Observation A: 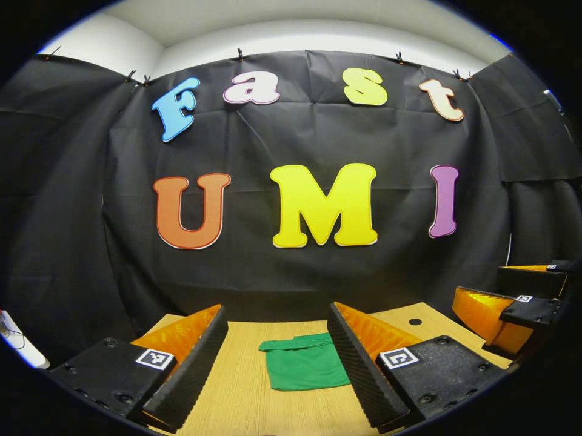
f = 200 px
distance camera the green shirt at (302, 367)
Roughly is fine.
338 mm

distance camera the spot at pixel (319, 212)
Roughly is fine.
563 mm

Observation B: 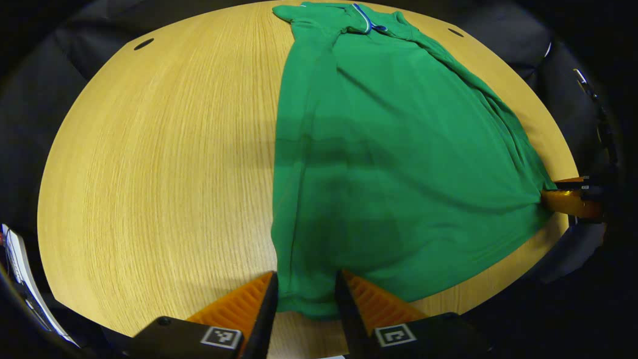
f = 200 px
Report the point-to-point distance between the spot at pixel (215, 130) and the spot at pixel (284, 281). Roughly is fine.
143 mm

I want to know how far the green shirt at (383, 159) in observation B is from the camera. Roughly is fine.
145 mm

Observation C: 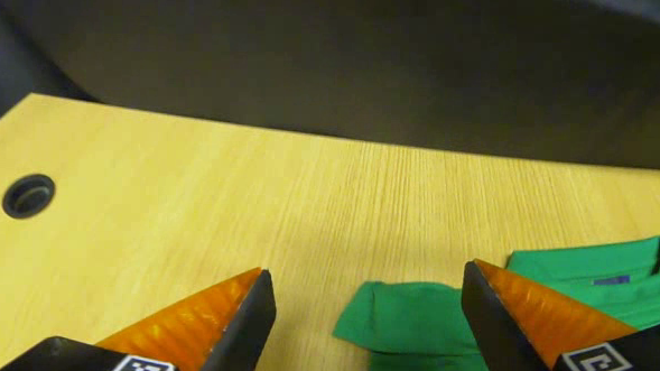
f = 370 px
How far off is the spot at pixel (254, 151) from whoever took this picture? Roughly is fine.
302 mm

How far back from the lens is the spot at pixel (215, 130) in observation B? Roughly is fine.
141 mm

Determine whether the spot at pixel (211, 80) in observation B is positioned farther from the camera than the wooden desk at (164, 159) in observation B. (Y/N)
Y

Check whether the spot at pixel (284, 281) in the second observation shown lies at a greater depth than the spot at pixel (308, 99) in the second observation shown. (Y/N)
N

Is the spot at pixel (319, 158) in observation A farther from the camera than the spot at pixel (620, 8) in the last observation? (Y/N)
Y

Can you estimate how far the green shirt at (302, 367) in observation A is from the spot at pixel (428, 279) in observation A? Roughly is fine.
594 mm

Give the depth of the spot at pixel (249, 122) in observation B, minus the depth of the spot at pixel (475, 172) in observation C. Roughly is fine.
-137 mm

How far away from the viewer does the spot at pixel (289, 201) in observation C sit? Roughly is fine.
278 mm

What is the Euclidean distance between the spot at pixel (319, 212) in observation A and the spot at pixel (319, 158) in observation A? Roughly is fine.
186 mm

